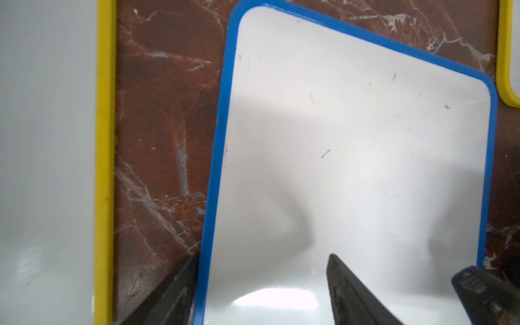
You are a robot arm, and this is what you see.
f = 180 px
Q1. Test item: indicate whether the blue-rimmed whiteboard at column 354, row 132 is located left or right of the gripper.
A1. Right.

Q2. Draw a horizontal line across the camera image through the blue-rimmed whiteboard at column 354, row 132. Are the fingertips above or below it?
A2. Below.

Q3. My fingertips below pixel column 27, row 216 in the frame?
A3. Yes.

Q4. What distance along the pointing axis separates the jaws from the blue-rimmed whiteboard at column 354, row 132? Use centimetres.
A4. About 4.5 centimetres.

